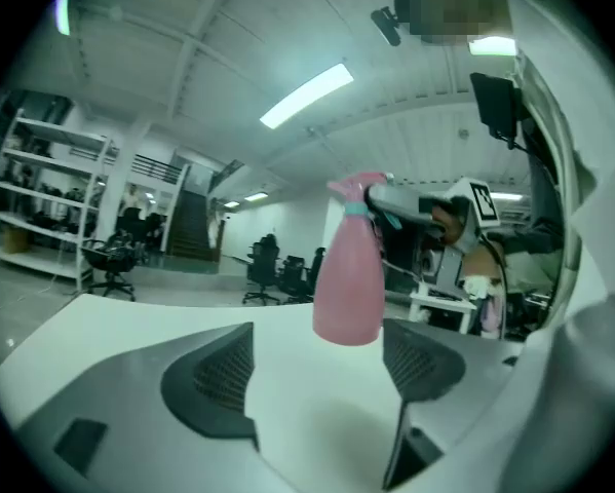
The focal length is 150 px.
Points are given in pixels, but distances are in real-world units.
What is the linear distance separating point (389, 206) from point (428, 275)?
4.30 inches

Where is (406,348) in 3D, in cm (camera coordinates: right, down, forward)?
(4.6, 4.9, 5.7)

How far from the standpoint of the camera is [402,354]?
5.9cm

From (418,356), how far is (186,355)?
0.090 m

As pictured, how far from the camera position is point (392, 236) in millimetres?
208

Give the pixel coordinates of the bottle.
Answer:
[349, 283]

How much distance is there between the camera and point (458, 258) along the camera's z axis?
146 mm

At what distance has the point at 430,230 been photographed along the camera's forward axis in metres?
0.179

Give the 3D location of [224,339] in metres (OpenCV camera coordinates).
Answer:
(-0.037, 0.041, 0.058)

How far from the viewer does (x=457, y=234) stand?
14.4cm

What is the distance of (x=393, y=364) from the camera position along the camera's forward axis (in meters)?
0.064

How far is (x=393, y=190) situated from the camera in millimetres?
155

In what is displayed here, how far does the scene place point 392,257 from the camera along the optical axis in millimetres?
212
